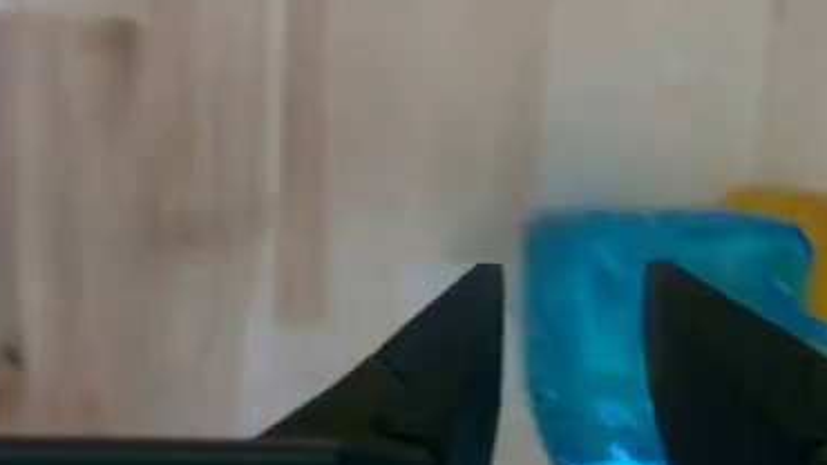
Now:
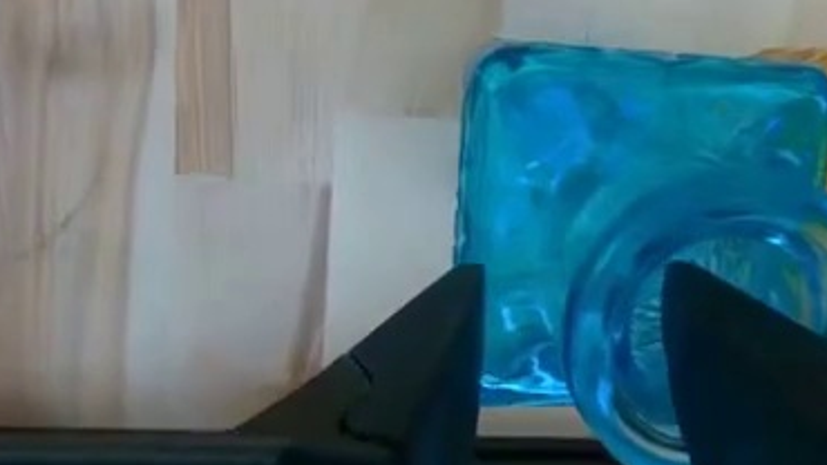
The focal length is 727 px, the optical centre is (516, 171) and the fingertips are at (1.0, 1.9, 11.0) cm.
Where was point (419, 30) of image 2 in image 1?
[470, 198]
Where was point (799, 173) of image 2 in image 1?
[791, 300]
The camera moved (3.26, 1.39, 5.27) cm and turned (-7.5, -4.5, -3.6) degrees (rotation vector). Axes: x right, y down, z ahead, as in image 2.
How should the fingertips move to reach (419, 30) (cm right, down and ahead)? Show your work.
Same point in image 1: (470, 198)
Lens distortion: small
Corrected for the turn = (470, 198) rotated by (7.5, 4.5, 3.6) degrees = (529, 102)
Parallax in x = 529 − 419 = 110 px
Pixels from centre = 529 − 516 = 13 px
Depth = (focal length × move right − pixels from centre × move ahead) / parallax = (727 × 3.26 − 13 × 5.27) / 110 = (2370.02 − 68.51) / 110 = 2301.51 / 110 = 20.9 cm
Right of the camera = (x − centre x) × depth / focal length = (419 − 516) × 20.9 / 727 = -2.8 cm
Down from the camera = (y − centre y) × depth / focal length = (30 − 171) × 20.9 / 727 = -4.1 cm
Offset = (right, down, depth) − fingertips = (-2.8, -4.1, 20.9) − (1.0, 1.9, 11.0) = (-3.8, -6.0, 9.9) cm
Between the fingers? no
